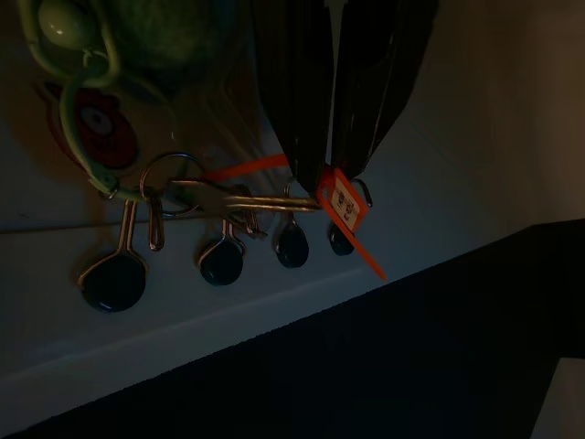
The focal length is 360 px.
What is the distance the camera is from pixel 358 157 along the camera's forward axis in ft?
0.30

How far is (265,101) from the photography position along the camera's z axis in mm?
82

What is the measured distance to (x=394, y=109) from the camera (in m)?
0.08

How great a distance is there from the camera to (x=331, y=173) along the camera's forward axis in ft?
0.32

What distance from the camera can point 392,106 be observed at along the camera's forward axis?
0.08m

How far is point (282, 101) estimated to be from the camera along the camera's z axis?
0.08m

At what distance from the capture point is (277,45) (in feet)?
0.22

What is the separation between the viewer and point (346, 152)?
0.292ft
